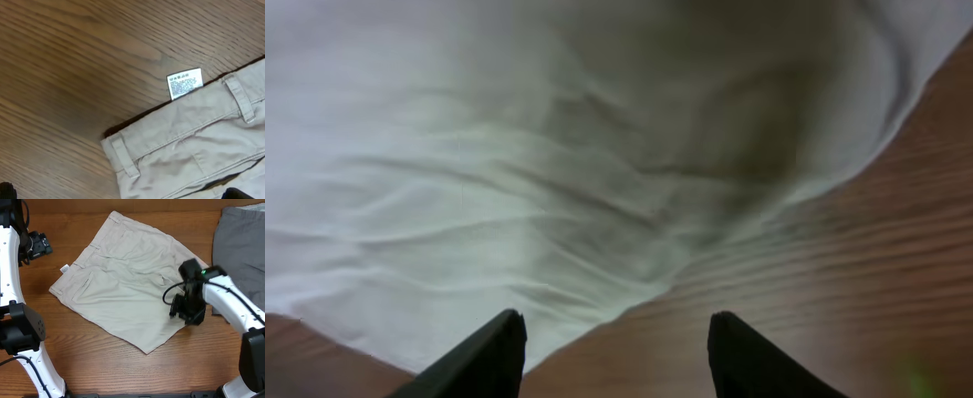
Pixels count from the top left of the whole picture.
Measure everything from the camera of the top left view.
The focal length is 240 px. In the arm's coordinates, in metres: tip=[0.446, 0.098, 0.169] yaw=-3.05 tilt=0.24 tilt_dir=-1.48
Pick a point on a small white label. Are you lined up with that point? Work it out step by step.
Small white label: pixel (185, 83)
Where the gripper would land: (119, 109)
Error right in the picture ≈ 0.071 m
Error up in the picture ≈ 0.030 m
Picture right, in the arm's axes = (cos(yaw), sin(yaw)) = (cos(-3.05), sin(-3.05)) = (-0.996, -0.091)
Picture up, in the arm's axes = (-sin(yaw), cos(yaw)) = (0.091, -0.996)
Move = error right * picture right + error up * picture up = 0.071 * (-0.996, -0.091) + 0.030 * (0.091, -0.996) = (-0.068, -0.036) m
New position = tip + move = (0.446, 0.098) + (-0.068, -0.036) = (0.378, 0.062) m
Length of the move = sqrt((-0.068)^2 + (-0.036)^2) = 0.077 m
Lined up (within 0.02 m)? 0.077 >= 0.02, so no
